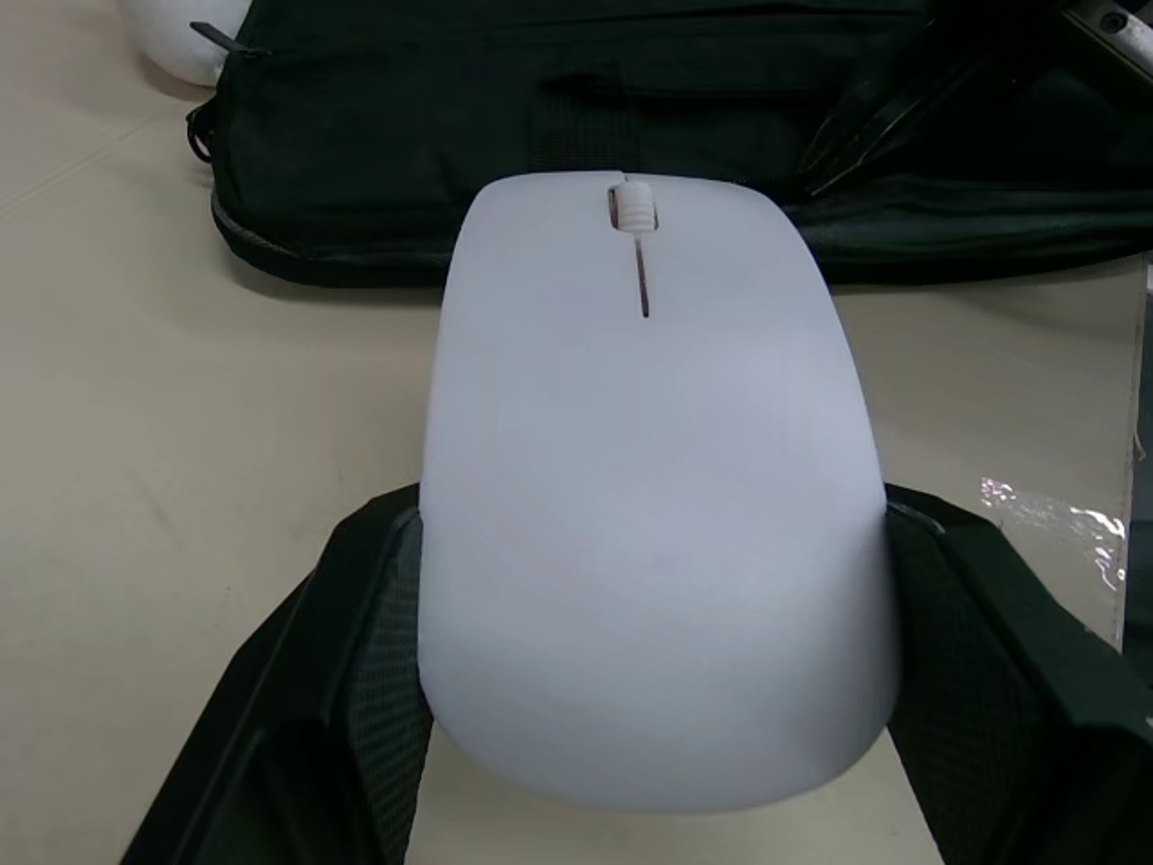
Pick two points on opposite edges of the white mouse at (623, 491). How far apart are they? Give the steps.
Actual size ≈ 5.4 cm
Edge pixels: (422, 491), (883, 491)
Apparent size = 883 − 422 = 461 px
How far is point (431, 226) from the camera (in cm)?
22.1
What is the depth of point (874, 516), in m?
0.08
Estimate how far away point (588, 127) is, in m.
0.23
